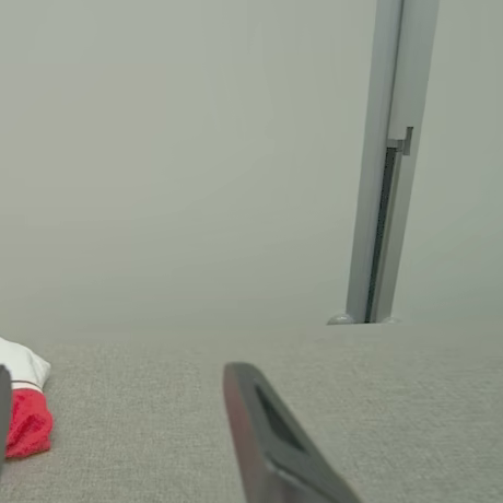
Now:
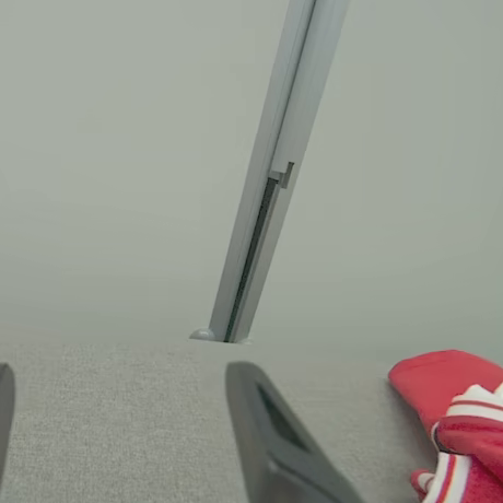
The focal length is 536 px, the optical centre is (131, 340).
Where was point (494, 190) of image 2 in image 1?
out of view
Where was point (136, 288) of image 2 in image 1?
[263, 283]
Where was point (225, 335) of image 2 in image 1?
[365, 316]
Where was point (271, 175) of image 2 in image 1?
[390, 144]
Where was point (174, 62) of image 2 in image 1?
[270, 55]
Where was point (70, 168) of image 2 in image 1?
[183, 180]
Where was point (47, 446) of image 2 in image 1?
[221, 442]
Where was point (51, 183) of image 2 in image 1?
[167, 197]
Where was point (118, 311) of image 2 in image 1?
[249, 309]
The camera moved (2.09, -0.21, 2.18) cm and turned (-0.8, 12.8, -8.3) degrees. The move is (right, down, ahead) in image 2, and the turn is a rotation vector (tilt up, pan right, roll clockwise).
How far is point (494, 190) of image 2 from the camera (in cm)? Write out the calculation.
In image 1: out of view, so can't triangulate
Estimated depth ≈ 73.3 cm
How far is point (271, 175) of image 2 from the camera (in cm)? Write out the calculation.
In image 1: (390, 144)
Lens distortion: small
With the camera's turn undone = (390, 144) rotated by (0.8, -12.8, 8.3) degrees = (279, 180)
Parallax in x = 279 - 271 = 8 px, too small to triangulate
Estimated depth ≈ 74.0 cm
